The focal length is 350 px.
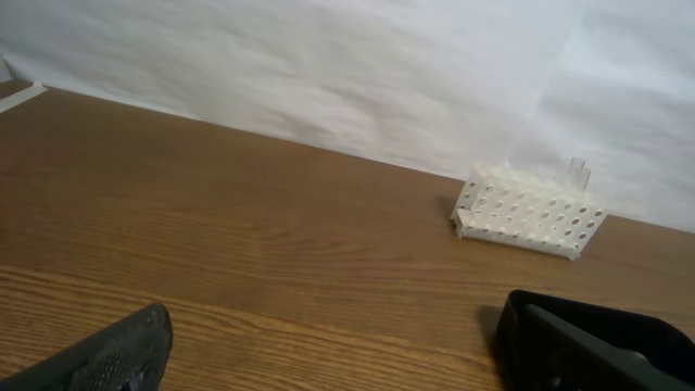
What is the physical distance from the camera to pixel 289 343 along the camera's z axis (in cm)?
29.0

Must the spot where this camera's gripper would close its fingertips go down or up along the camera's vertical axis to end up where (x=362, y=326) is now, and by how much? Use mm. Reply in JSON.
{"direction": "down", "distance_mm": 83}

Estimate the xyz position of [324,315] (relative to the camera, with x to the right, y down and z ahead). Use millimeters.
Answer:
(-14, 109, 322)

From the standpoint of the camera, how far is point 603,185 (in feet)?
2.095

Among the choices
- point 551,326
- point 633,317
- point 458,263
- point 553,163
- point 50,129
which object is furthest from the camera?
point 553,163

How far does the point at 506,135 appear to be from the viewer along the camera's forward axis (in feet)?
1.988

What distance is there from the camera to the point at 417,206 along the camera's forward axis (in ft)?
1.756

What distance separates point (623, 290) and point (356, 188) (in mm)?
381

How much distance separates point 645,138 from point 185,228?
2.404ft

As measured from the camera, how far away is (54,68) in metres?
0.602

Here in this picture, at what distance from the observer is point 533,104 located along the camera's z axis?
0.579m

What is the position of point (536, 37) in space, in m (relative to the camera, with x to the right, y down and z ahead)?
(0.299, -0.242, 0.529)

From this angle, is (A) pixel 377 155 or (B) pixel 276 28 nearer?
(B) pixel 276 28

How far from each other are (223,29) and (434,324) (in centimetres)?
51.7

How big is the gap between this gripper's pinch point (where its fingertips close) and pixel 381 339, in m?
0.237

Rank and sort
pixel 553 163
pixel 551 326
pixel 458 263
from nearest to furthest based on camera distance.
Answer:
pixel 551 326 < pixel 458 263 < pixel 553 163

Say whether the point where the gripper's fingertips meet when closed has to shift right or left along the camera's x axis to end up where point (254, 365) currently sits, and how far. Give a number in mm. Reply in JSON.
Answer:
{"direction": "left", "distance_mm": 66}

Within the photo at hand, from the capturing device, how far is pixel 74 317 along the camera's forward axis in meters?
0.270

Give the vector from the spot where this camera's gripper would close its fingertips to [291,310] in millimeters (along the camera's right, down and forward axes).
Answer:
(-44, 68, 224)

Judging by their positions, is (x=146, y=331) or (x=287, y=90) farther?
(x=287, y=90)

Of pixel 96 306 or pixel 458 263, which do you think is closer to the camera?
pixel 96 306

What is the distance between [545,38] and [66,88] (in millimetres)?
804

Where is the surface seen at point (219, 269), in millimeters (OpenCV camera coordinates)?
(-117, 71, 343)

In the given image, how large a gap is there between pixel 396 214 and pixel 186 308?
0.304 meters

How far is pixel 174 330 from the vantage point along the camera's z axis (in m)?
0.279

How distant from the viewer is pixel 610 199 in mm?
652

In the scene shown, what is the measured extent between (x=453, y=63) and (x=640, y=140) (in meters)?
0.356
